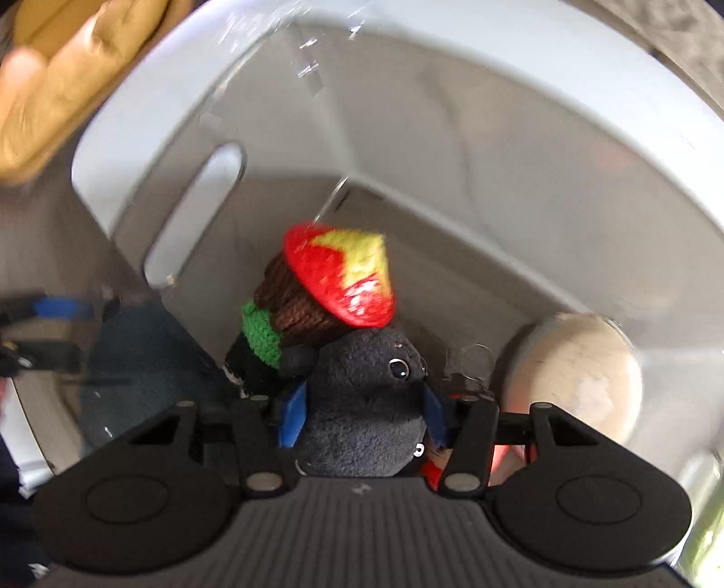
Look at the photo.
Q1. Is the spot at (498, 272) nearer to the camera than the spot at (471, 466), or the other way round?
(A) the spot at (471, 466)
(B) the spot at (498, 272)
A1. A

Q2. Please identify which of the spot at (502, 535) and the spot at (220, 229) is nearest the camera.
(A) the spot at (220, 229)
(B) the spot at (502, 535)
A2. B

Q3. For this image, determine the depth of the spot at (510, 292).
(A) 26 cm
(B) 49 cm
A3. A

Q4. If I'm looking through this camera, how far away is the spot at (446, 292)?
(A) 14 cm
(B) 27 cm
A4. B

Q5. how far apart the spot at (471, 466) and the spot at (249, 480)
(A) 5 cm
(B) 2 cm
A5. A

